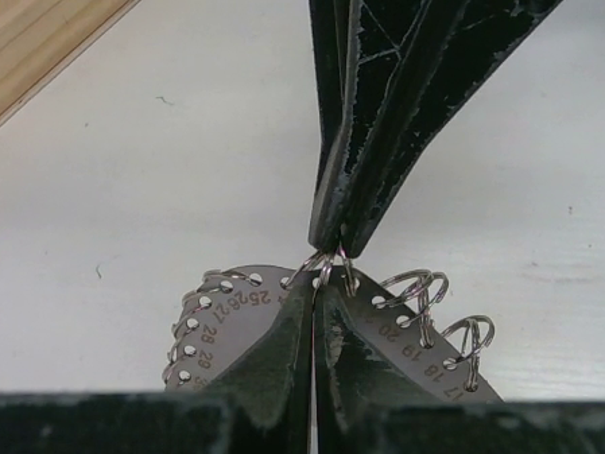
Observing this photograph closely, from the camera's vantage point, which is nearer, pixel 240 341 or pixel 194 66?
pixel 240 341

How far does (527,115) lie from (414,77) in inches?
9.51

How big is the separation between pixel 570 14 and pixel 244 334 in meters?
0.33

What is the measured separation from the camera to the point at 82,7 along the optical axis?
407 millimetres

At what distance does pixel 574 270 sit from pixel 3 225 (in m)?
0.34

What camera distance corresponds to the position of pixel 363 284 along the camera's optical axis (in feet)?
0.49

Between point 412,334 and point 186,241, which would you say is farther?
point 186,241

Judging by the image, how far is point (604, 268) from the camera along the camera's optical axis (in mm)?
255

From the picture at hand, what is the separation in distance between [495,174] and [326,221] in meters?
0.20

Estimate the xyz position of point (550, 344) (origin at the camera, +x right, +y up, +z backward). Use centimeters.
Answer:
(11.6, -5.5, -24.1)

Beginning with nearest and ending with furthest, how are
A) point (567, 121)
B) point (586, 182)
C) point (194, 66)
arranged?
point (586, 182) → point (567, 121) → point (194, 66)

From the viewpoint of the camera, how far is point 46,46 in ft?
1.30

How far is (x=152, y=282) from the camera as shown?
298 millimetres

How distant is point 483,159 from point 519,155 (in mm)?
21

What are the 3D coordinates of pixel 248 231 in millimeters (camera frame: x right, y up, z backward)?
(-31, -2, -305)

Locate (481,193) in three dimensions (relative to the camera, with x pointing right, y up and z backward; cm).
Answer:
(10.0, 1.9, -29.0)

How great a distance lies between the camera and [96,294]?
0.30 meters

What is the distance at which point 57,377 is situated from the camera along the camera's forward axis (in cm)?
27.8

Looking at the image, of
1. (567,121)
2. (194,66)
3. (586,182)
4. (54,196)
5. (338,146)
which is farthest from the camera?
(194,66)

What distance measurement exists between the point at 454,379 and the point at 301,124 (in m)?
0.23

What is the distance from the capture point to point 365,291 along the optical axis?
14.9 centimetres

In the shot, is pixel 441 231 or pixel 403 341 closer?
pixel 403 341

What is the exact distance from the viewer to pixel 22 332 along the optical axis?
0.30 metres
